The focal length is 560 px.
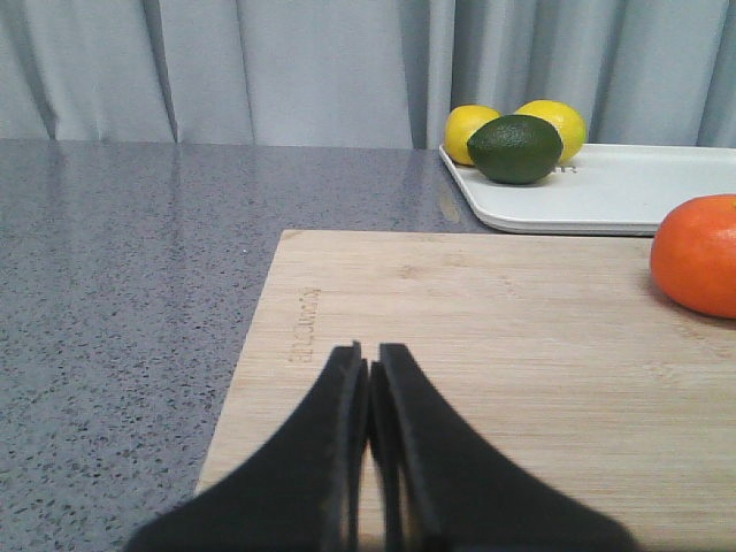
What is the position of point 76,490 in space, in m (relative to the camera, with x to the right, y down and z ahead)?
(-0.101, 0.083, 0.196)

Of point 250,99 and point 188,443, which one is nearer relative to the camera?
point 188,443

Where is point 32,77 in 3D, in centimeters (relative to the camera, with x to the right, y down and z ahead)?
(-38.0, -19.5, 64.3)

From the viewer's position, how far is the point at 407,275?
12.86 inches

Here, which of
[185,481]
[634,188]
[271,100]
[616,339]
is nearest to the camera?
[185,481]

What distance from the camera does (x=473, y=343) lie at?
0.867ft

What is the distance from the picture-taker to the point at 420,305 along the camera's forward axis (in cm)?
29.5

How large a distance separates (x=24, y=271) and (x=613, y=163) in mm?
571

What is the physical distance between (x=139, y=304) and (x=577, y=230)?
310 millimetres

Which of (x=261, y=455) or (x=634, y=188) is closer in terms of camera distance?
(x=261, y=455)

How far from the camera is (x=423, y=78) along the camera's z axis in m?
0.674

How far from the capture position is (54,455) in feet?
0.690

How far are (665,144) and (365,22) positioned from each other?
39.8cm

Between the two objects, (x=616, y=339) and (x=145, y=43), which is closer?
(x=616, y=339)

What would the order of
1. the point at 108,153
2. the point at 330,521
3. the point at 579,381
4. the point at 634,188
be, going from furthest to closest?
the point at 108,153 → the point at 634,188 → the point at 579,381 → the point at 330,521

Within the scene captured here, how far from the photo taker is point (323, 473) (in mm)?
71

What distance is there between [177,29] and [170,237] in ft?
1.020

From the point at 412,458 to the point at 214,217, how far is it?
398mm

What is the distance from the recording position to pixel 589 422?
0.218 m

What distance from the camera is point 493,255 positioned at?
0.357m

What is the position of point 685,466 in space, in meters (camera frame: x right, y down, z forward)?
(0.111, 0.076, 0.199)

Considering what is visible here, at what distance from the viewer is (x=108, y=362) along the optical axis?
0.869ft

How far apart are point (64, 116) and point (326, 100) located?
0.991ft
